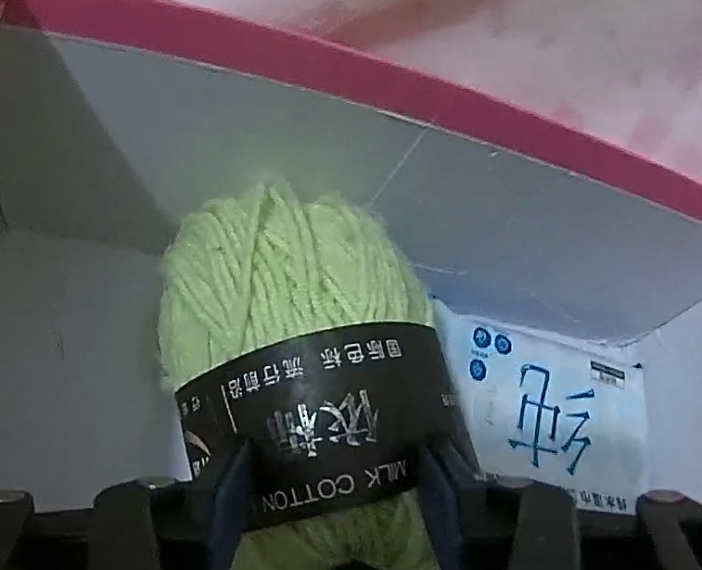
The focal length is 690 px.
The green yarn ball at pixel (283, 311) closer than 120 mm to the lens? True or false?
false
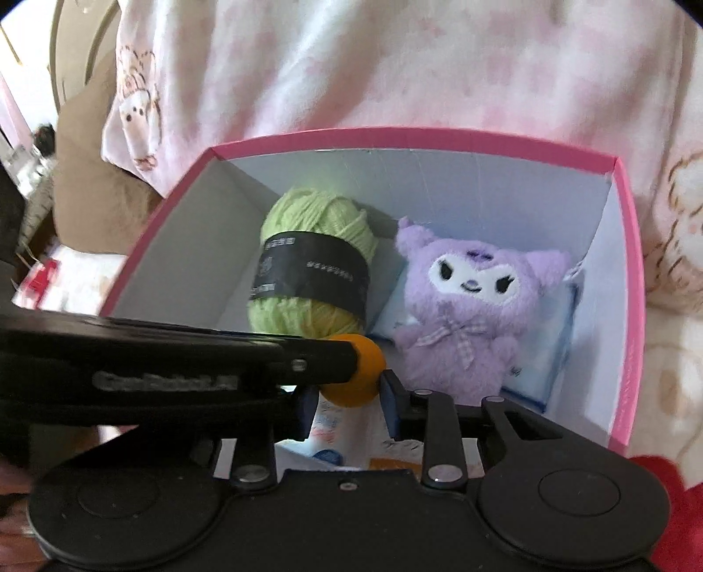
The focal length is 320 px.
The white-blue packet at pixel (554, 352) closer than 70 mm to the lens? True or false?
false
